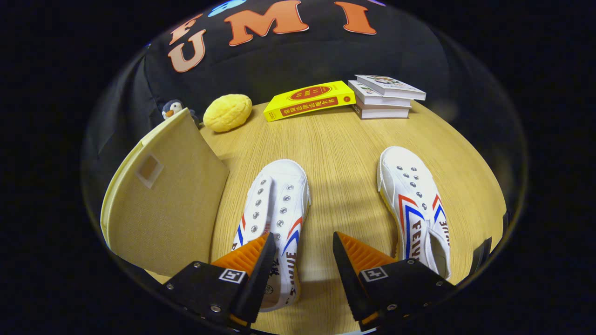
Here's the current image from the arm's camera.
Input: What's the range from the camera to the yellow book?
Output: I'd estimate 369 mm.
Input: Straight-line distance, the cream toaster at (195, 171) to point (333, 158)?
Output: I can't see the cream toaster here.
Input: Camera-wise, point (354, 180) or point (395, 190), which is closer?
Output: Point (395, 190) is in front.
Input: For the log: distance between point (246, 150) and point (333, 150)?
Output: Around 205 mm.
